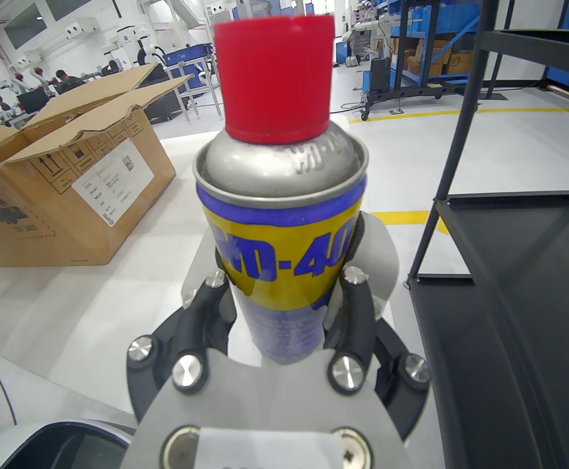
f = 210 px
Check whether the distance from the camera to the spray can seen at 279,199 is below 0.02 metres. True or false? false
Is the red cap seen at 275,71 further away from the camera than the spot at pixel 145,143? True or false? false
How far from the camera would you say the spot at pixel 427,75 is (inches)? about 80.2 inches
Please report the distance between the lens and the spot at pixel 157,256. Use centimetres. about 28.1 centimetres
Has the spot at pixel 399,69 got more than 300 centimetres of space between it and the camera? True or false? false
